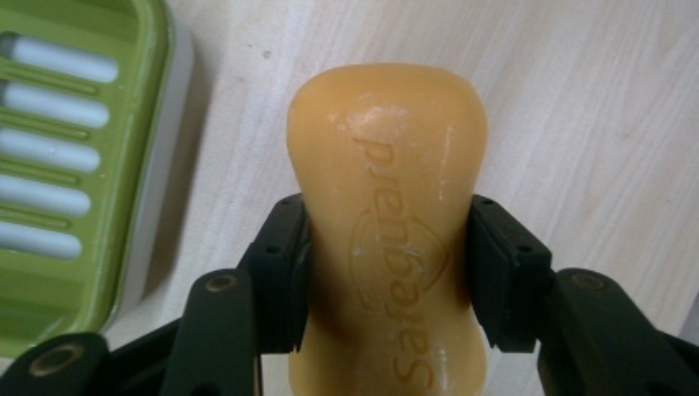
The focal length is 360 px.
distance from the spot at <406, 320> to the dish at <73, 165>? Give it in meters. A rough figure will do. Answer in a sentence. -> The spot at <406, 320> and the dish at <73, 165> sit about 0.14 meters from each other.
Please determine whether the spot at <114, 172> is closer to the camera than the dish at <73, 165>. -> yes
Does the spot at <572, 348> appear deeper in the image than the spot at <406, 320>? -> no
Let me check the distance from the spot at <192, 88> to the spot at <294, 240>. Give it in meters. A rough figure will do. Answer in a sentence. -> The distance separating the spot at <192, 88> and the spot at <294, 240> is roughly 0.10 meters.
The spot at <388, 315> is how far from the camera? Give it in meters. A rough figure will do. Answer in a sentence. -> The photo places the spot at <388, 315> at a depth of 0.08 meters.
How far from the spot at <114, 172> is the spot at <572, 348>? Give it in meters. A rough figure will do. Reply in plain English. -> Straight-line distance, the spot at <572, 348> to the spot at <114, 172>: 0.13 meters.
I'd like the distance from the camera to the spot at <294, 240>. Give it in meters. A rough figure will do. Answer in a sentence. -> Looking through the camera, the spot at <294, 240> is about 0.08 meters away.
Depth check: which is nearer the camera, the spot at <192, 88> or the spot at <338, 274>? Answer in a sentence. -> Measured from the camera, the closer of the spot at <192, 88> and the spot at <338, 274> is the spot at <338, 274>.
